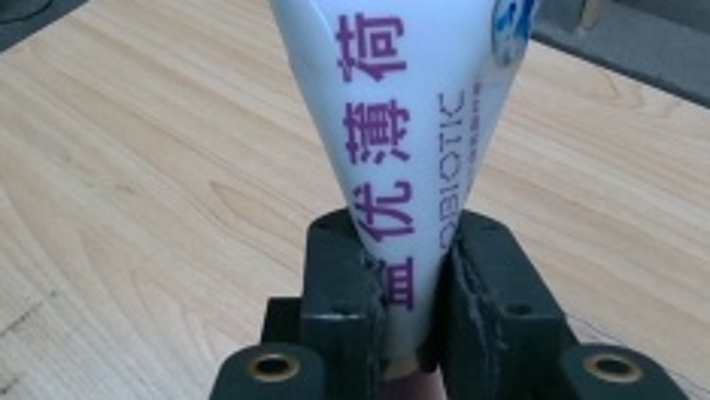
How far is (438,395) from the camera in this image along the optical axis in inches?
3.78

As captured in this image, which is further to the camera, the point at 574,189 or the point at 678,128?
the point at 678,128

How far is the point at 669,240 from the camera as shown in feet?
0.918

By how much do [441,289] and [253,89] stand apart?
26.4cm

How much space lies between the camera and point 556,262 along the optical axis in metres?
0.272

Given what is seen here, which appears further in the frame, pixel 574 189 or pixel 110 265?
pixel 574 189

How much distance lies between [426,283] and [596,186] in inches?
9.11

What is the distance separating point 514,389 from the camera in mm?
76

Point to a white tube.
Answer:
(402, 86)

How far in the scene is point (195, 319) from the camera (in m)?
0.251

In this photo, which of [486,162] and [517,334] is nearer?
[517,334]

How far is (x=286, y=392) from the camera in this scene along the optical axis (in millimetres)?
65

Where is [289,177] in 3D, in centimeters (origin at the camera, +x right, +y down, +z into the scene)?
(-2.9, -1.0, 29.9)

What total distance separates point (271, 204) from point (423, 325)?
20.1 cm

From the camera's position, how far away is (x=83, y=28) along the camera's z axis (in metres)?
0.375

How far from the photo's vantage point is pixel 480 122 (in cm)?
8.4

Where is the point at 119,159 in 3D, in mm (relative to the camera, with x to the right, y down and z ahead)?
(-110, -19, 306)
